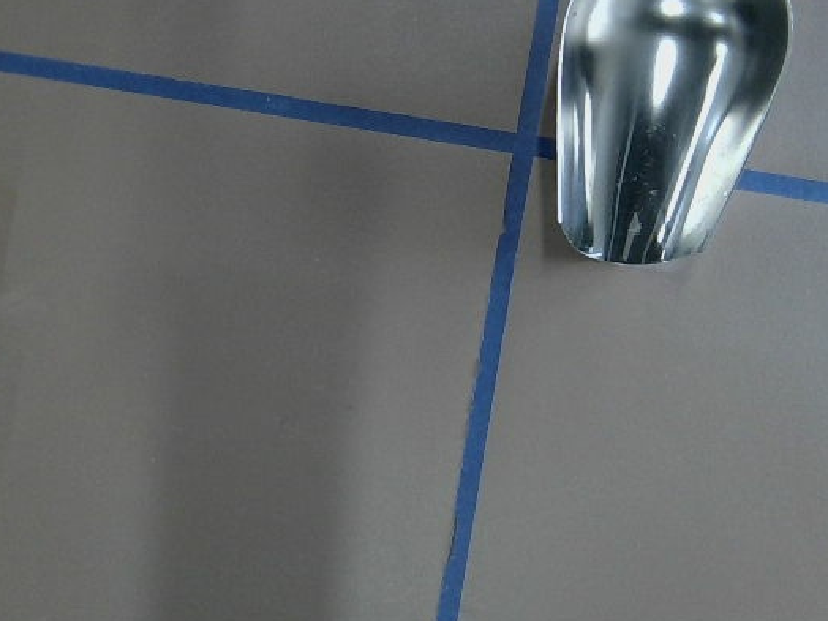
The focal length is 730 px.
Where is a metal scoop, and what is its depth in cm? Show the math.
Location: (672, 103)
Edge pixels: (558, 52), (764, 121)
Apparent size = sqrt((764 - 558)^2 + (121 - 52)^2) = 217 px
True size: about 9.3 cm
Distance from the camera = focal length * true size / apparent size = 730 * 9.3 / 217 = 31.3 cm
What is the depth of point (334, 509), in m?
0.343
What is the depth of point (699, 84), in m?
0.312
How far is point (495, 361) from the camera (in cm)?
34.4
